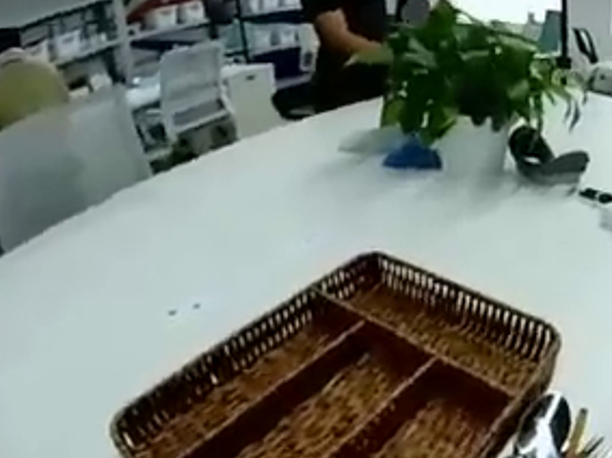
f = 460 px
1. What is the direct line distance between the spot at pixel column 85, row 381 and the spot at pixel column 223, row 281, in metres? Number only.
0.23
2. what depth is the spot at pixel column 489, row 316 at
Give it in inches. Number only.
17
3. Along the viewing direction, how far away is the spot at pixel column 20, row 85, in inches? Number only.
72
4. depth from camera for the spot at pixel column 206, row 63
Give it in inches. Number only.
106
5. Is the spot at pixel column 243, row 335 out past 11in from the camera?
Yep
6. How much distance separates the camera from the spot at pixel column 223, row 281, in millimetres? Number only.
622
